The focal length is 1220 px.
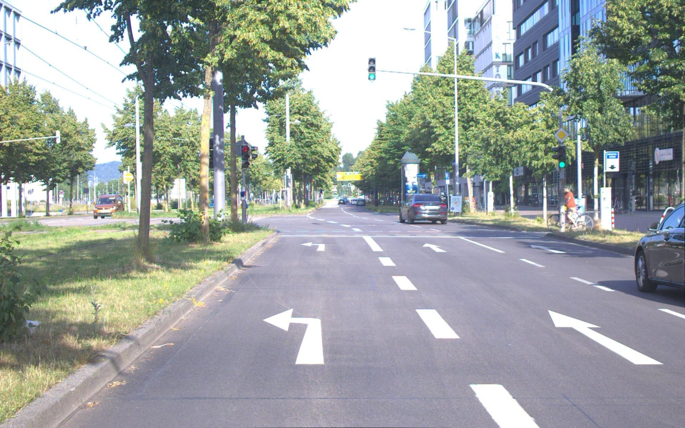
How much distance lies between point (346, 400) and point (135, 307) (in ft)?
18.5

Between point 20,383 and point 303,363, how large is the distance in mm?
2955

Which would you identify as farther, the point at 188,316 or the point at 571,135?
the point at 571,135

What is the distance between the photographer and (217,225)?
3059 cm

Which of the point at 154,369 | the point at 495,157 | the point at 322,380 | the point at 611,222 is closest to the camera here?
the point at 322,380

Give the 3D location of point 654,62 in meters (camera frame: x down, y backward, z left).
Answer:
(-3.71, -31.07, -7.98)

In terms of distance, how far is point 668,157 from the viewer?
260 feet

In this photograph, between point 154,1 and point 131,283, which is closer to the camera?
point 131,283

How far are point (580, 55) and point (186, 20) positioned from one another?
77.3 feet

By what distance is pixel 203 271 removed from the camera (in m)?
19.8

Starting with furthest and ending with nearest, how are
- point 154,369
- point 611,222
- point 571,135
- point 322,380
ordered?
point 571,135 > point 611,222 > point 154,369 > point 322,380

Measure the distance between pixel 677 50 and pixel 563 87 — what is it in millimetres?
10234

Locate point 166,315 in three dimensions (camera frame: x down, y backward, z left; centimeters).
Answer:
(113, -1306, 186)

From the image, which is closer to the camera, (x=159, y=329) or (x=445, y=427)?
(x=445, y=427)

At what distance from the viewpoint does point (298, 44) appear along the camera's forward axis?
29802mm

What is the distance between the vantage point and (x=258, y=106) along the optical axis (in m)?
42.0

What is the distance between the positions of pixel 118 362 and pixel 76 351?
0.60 metres

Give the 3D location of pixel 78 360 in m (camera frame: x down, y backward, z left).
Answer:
(1.18, -9.63, 2.06)

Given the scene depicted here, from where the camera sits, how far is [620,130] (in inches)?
1537

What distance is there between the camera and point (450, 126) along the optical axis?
74.6m

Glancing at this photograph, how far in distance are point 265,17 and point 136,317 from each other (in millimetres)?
16853

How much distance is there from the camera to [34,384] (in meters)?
8.55

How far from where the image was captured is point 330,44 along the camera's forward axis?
96.8 feet
